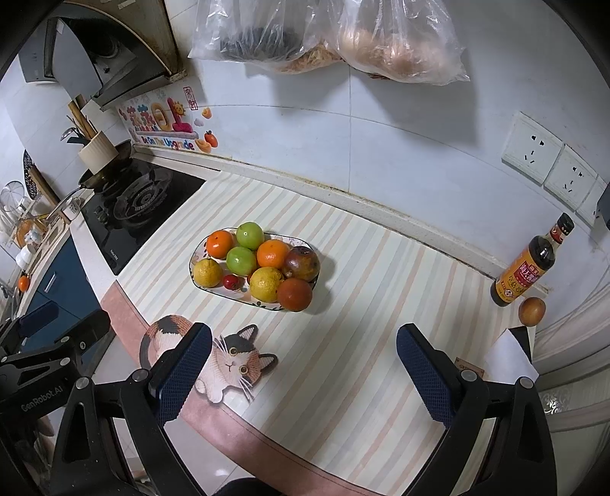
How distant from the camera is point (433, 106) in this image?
0.253m

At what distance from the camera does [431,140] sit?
30.1 cm

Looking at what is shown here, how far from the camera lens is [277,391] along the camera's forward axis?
339 mm

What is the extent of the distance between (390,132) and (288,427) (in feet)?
1.662

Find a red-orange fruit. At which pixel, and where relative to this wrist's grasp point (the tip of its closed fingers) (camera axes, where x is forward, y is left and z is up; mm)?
[294,293], offset (220, 14, -15)

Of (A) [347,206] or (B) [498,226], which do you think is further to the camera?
(A) [347,206]

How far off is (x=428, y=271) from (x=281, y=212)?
0.356 metres

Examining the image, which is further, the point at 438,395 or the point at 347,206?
the point at 347,206

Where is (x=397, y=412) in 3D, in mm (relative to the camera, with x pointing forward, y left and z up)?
(298, -151, -245)

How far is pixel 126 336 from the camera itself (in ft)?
1.329

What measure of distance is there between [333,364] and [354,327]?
0.239ft

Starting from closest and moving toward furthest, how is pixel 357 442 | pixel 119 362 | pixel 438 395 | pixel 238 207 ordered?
1. pixel 438 395
2. pixel 357 442
3. pixel 238 207
4. pixel 119 362

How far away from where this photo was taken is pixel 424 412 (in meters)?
0.289

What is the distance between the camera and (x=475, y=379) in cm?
6.2

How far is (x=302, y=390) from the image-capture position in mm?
337

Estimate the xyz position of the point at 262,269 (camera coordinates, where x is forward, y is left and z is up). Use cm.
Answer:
(39.4, 6.9, -1.7)

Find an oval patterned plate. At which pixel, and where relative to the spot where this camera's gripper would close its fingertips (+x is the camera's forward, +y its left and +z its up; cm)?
[196,281], offset (29.0, 20.6, -0.6)

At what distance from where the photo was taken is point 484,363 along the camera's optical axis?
31.0 centimetres

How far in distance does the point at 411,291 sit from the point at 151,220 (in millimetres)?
710

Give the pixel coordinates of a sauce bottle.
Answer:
(527, 264)
